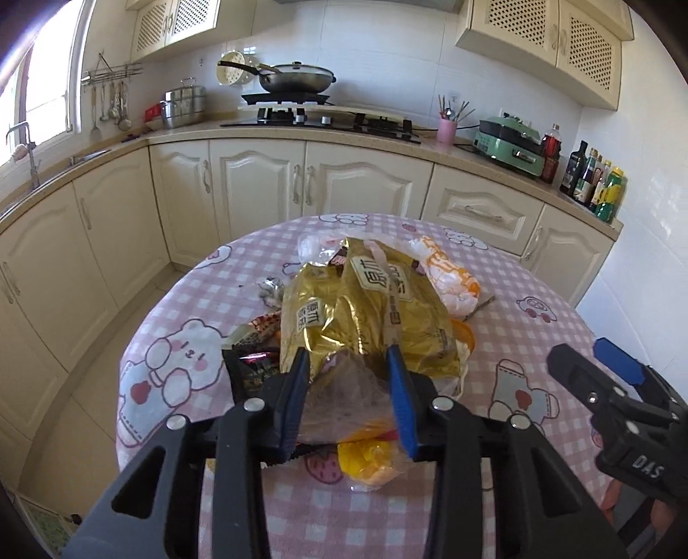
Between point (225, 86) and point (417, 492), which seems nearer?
point (417, 492)

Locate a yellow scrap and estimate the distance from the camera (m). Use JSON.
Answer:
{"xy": [370, 462], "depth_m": 0.125}

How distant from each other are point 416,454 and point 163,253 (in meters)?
1.531

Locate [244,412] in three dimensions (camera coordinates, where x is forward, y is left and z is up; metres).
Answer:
(0.070, 0.031, -0.039)

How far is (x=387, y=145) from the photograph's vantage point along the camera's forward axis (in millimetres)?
700

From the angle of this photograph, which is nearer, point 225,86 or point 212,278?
point 212,278

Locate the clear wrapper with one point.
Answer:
(344,396)

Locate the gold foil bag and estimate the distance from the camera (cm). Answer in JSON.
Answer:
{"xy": [370, 314], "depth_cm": 12.7}

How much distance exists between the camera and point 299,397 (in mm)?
89

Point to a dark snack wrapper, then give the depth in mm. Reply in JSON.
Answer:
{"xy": [249, 370], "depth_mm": 175}

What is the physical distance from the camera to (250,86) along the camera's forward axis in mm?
1091

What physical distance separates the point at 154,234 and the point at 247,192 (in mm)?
637

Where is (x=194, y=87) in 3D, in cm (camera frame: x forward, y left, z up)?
(95.8, 83.7, 109.9)

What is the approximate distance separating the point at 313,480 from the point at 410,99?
138.9 cm

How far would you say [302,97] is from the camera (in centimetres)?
81.2

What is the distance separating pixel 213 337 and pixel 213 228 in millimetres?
1015

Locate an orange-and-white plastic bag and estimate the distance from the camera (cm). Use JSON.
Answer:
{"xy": [447, 280], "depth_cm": 23.9}

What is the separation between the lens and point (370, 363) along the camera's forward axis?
11.5cm

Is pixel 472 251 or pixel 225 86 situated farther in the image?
pixel 225 86

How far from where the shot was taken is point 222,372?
0.185 metres

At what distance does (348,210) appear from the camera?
0.869 meters

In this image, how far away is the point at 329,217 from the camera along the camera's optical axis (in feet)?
1.340
